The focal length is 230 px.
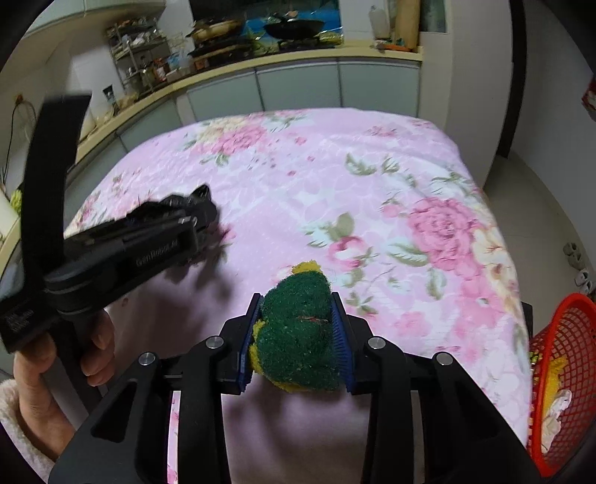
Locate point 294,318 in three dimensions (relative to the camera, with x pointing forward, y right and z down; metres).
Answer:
(0.093, 0.000, 0.031)

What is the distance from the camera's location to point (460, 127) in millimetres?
647

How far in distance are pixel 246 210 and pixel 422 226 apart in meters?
0.158

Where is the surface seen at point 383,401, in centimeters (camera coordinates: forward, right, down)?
(4.8, 2.4, 4.2)

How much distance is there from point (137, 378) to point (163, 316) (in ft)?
0.377

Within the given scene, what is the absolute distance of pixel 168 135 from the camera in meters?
0.384

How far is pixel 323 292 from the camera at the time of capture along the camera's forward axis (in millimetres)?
106

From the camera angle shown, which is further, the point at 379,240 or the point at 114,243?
the point at 379,240

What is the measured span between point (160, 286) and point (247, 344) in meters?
0.135

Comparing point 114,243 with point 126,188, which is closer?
point 114,243

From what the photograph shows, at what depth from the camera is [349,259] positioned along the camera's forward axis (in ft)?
0.528

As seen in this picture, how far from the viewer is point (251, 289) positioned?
0.517 ft

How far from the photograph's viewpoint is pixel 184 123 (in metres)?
0.990

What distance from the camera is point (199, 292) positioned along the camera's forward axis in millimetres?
162

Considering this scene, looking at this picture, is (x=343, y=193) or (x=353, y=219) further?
(x=343, y=193)

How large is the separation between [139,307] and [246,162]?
204mm

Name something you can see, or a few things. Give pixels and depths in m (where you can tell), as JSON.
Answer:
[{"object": "red mesh basket", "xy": [559, 335]}, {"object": "green scouring sponge", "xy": [298, 335], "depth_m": 0.086}]

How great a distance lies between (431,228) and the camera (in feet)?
0.533
